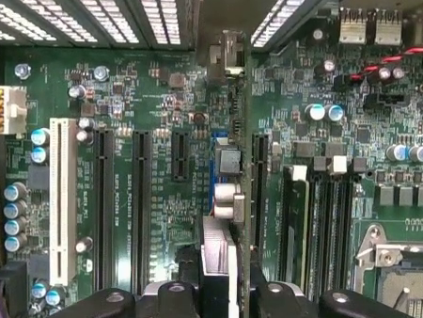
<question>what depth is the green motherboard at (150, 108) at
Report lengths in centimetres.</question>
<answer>The depth is 19.6 cm.</answer>
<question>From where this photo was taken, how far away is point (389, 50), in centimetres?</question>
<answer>About 19.8 cm from the camera.</answer>
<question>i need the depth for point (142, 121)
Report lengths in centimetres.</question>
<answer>Its depth is about 19.7 cm.</answer>
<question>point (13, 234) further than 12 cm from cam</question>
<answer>yep</answer>
